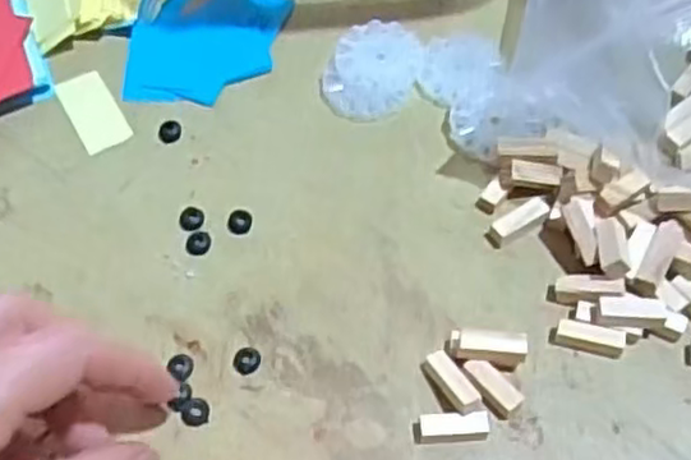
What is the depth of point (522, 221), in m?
0.344
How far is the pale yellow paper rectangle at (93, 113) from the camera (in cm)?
38.4
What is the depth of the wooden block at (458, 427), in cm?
30.4
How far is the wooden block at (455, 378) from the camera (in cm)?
30.9
